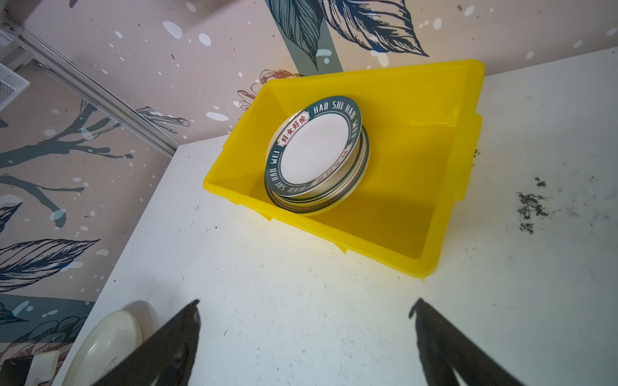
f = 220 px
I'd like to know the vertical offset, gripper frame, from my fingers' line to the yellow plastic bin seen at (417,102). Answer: up 5.1 cm
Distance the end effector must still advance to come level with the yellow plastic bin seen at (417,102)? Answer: 27.8 cm
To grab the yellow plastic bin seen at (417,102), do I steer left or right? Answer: right
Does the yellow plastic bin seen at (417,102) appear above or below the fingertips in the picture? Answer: above
